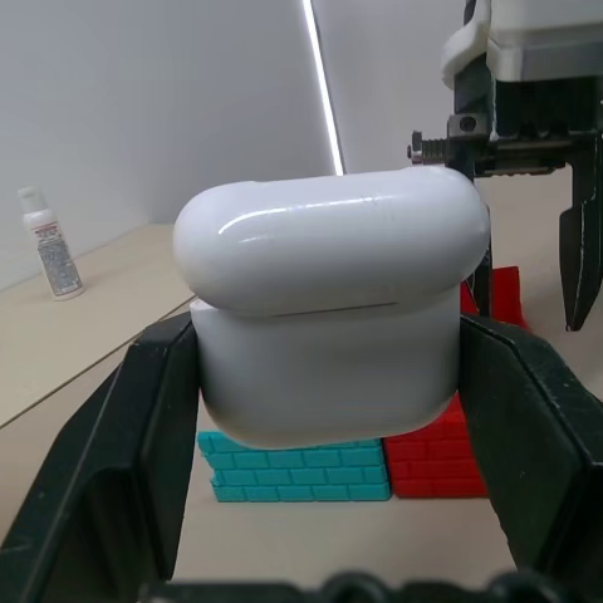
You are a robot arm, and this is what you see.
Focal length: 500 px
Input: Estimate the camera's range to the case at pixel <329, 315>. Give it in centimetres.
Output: 8.4 centimetres
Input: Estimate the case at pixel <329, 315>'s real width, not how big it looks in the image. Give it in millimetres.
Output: 47 millimetres
